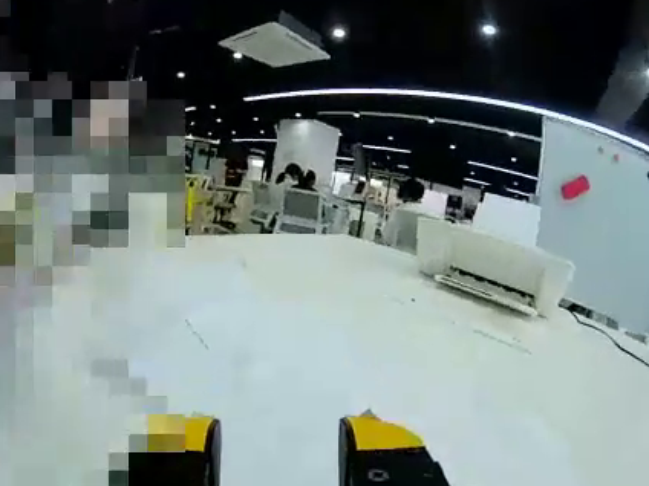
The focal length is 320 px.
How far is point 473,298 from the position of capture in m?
0.670

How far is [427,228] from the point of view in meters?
0.791

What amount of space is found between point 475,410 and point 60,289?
0.465m

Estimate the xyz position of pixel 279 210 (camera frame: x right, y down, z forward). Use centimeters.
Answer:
(-50.2, -37.4, 359.2)

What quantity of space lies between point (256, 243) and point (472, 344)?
1.808ft

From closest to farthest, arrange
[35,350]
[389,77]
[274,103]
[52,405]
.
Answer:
[52,405], [35,350], [389,77], [274,103]

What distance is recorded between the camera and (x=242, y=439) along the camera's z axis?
16.4cm

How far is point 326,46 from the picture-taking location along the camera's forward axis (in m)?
3.491

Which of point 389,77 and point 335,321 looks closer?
point 335,321

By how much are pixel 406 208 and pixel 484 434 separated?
248.4 cm

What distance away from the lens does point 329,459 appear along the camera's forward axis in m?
0.163

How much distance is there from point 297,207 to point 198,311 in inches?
119.70

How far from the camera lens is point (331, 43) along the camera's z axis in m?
3.416

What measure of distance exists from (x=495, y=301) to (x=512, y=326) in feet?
0.546

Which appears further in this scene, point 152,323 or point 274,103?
point 274,103

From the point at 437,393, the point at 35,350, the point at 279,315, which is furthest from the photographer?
the point at 279,315

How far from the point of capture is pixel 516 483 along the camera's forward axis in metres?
0.146

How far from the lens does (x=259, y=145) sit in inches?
208.68

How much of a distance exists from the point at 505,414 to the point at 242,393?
0.239 meters

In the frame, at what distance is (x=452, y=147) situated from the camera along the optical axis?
217.95 inches

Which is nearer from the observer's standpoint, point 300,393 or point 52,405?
point 52,405

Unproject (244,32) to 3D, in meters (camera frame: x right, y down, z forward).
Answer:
(-0.749, -2.261, 2.809)

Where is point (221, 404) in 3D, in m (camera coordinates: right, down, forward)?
(-0.069, 0.110, 0.192)
